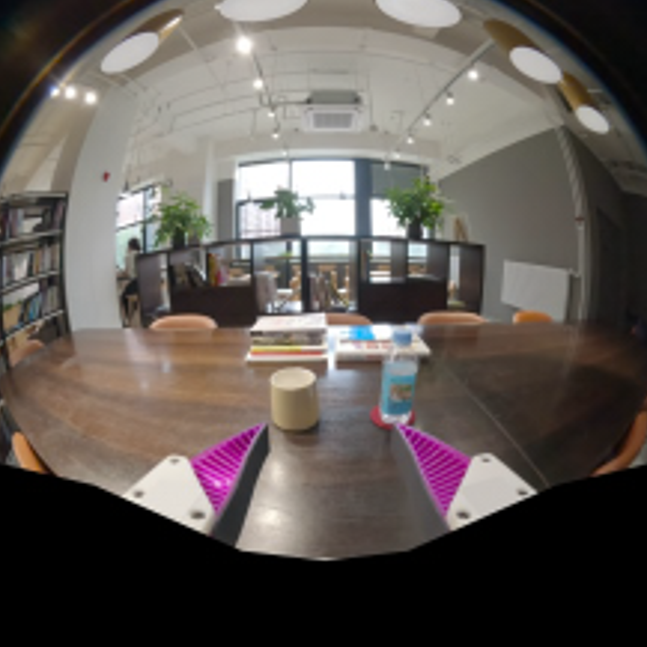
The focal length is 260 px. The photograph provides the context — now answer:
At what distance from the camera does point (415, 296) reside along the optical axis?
1943 mm

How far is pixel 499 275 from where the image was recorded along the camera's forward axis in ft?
12.561

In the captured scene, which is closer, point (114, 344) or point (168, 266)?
point (114, 344)

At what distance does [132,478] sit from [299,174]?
708.7 cm

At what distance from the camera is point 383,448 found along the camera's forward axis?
1.276 ft

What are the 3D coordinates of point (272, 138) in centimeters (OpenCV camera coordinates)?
(-127.3, -460.5, 519.8)

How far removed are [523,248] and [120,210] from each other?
32.110ft

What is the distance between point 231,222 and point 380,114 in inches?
177.20

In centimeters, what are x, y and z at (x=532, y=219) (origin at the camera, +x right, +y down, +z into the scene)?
(311.6, -156.7, 267.1)

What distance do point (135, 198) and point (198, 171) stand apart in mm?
2426

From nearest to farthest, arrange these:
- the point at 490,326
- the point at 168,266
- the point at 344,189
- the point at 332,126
the point at 490,326 → the point at 168,266 → the point at 332,126 → the point at 344,189

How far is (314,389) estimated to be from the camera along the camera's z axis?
45.4 cm

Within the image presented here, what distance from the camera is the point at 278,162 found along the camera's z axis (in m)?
5.887

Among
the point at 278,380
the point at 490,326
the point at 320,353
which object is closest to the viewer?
the point at 278,380

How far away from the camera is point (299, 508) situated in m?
0.274

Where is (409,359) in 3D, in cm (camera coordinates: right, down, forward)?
(14.5, 6.0, 41.8)

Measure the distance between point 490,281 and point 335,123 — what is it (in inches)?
152.55

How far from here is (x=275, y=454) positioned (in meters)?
0.380

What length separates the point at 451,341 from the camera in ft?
2.921

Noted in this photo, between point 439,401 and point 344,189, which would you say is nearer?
point 439,401

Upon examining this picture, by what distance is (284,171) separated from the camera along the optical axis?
19.579 feet

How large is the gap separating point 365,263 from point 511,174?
3.604 metres
